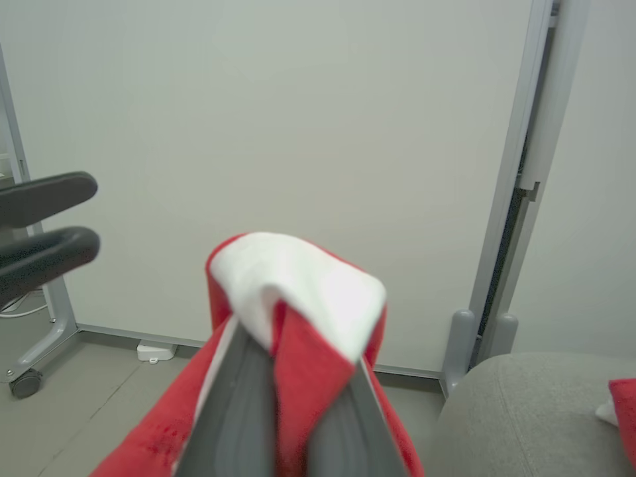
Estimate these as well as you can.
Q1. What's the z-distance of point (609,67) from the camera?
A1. ~48.6 centimetres.

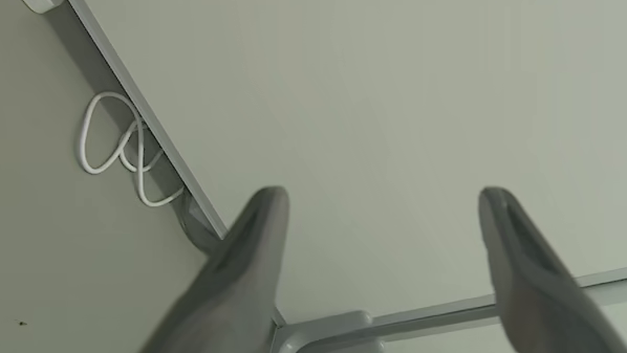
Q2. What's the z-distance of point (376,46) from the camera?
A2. ~67.9 centimetres.

